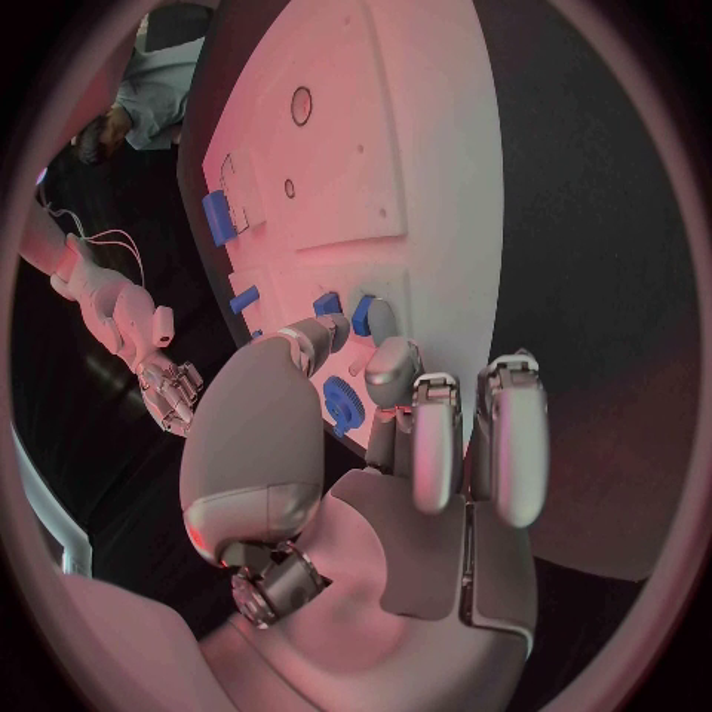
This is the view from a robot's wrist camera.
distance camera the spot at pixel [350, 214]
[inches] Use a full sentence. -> The spot at pixel [350, 214] is at a depth of 4.4 in.
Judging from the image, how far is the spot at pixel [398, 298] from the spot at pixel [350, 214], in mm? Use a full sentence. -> The distance separating the spot at pixel [398, 298] and the spot at pixel [350, 214] is roughly 52 mm.
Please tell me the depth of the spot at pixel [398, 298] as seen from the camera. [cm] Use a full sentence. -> The spot at pixel [398, 298] has a depth from the camera of 12.1 cm.
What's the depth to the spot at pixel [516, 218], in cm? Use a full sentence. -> Seen from the camera, the spot at pixel [516, 218] lies at a depth of 6.6 cm.
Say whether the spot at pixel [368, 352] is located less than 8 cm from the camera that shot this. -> No
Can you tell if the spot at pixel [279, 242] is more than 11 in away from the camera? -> No
